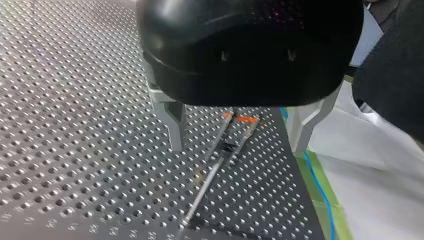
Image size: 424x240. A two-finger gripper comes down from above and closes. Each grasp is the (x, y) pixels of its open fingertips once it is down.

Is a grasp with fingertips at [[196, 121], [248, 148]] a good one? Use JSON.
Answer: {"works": true}

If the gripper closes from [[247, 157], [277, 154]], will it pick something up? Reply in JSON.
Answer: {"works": false, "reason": "misses"}

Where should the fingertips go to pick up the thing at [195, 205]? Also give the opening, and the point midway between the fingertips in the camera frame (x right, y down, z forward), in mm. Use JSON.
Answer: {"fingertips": [[216, 120], [236, 157]], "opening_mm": 49, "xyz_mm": [10, 8, 276]}

